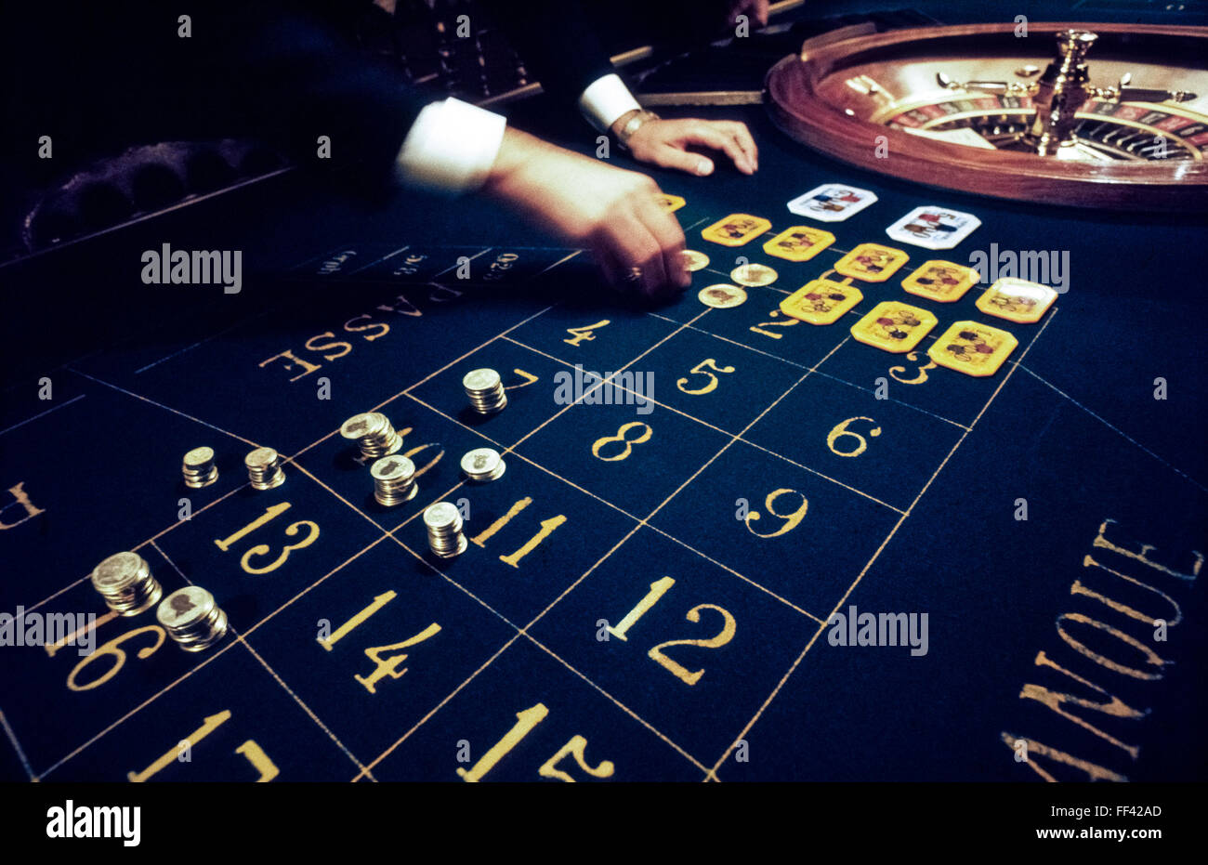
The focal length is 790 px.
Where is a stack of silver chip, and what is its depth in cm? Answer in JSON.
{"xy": [125, 583], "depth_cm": 40.3}
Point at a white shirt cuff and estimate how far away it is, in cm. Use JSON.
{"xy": [451, 146], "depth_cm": 58.5}
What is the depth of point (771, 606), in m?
0.385
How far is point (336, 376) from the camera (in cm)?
54.5
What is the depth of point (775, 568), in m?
0.400
